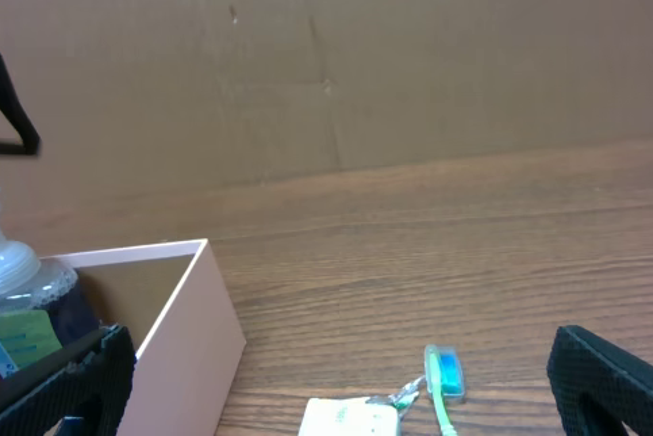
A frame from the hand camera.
[request] what's the side-to-side gap from the fingers to the bottle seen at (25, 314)
[reply] left: 21.3 centimetres
[request] Work out how far the bottle is from the camera's viewpoint.
[reply] about 29.7 centimetres
